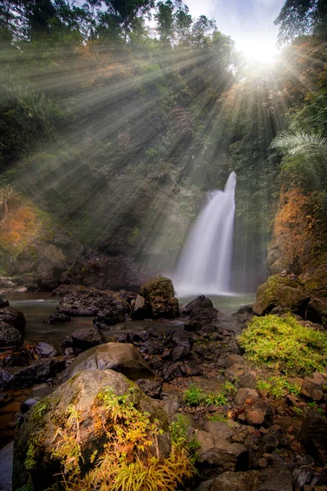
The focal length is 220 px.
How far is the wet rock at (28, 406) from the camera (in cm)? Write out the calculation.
Edges: (21, 413), (36, 398)
Actual size ≈ 32.8 cm
Size in the image = √((36 − 21)² + (413 − 398)²) = 21 px
Distance = focal length × actual size ÷ size in the image = 220 × 32.8 ÷ 21 = 343.6 cm
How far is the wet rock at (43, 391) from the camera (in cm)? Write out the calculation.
Edges: (32, 397), (50, 385)
Actual size ≈ 37.7 cm
Size in the image = √((50 − 32)² + (397 − 385)²) = 22 px
Distance = focal length × actual size ÷ size in the image = 220 × 37.7 ÷ 22 = 377.0 cm
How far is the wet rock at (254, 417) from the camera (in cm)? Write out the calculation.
Edges: (245, 416), (265, 416)
Actual size ≈ 27.5 cm
Size in the image = 265 − 245 = 20 px
Distance = focal length × actual size ÷ size in the image = 220 × 27.5 ÷ 20 = 302.5 cm
